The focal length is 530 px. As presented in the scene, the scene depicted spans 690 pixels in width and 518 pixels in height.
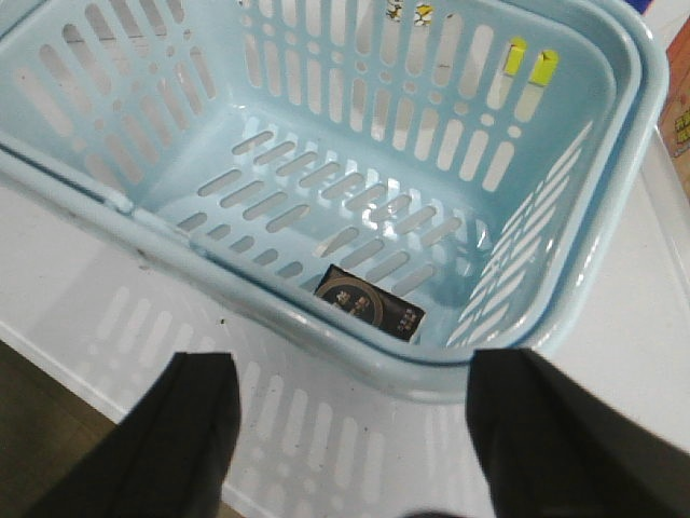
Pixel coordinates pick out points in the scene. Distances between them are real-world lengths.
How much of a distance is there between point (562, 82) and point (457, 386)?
19.8 centimetres

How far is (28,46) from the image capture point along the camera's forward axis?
0.935 ft

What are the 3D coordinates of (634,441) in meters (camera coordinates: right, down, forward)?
(0.042, 0.028, 0.078)

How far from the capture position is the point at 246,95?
45.6cm

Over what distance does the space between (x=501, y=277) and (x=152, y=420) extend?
0.748 feet

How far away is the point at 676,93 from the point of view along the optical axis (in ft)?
1.41

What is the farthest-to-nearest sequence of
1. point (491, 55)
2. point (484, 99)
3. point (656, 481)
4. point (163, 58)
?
point (163, 58), point (484, 99), point (491, 55), point (656, 481)

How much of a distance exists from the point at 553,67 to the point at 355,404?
0.24 meters

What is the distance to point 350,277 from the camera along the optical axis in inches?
14.33

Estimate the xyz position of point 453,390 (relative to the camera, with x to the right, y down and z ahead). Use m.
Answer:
(0.038, 0.049, 0.183)

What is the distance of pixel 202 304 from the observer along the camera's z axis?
1.282 feet

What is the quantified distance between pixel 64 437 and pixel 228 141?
0.91m

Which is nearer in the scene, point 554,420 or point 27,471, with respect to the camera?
point 554,420

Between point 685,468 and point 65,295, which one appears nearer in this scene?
point 685,468

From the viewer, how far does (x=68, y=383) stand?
1.206 ft

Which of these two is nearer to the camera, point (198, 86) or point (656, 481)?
point (656, 481)

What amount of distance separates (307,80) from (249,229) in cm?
12.3

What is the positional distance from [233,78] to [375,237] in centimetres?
17.9

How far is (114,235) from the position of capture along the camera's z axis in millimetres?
212

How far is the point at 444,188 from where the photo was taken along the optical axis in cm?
42.1

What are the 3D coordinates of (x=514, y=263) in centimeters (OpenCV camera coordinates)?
(8.6, 0.9, 26.5)

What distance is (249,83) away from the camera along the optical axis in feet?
1.47

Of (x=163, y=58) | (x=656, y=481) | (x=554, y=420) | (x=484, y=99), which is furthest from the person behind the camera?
(x=163, y=58)
